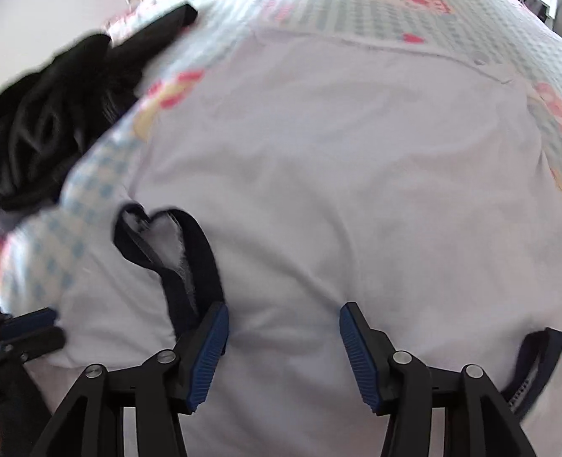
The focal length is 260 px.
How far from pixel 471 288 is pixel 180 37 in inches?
21.85

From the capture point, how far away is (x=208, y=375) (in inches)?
3.17

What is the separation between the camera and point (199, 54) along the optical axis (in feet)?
0.97

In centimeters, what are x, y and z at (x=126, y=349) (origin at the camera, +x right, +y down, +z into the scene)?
(-9.5, 7.2, 12.4)

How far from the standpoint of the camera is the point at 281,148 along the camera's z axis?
17.6cm

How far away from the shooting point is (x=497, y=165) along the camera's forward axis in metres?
0.15

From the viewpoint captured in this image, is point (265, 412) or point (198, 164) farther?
point (198, 164)

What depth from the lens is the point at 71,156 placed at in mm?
224

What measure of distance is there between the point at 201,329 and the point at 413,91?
0.824ft

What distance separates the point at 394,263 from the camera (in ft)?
0.42

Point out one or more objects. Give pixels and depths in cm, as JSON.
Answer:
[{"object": "white T-shirt", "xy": [346, 187], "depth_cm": 15.3}]

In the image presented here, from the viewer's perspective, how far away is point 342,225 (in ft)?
0.46

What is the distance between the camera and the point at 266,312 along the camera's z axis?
12.5cm

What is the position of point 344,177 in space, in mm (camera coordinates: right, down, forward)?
(39, -32, 156)

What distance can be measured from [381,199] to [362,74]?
0.15 m

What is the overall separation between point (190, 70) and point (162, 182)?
0.19 meters

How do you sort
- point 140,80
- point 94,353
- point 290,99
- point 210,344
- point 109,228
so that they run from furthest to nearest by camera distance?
point 140,80 > point 290,99 > point 109,228 > point 94,353 > point 210,344

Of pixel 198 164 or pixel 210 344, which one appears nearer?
pixel 210 344
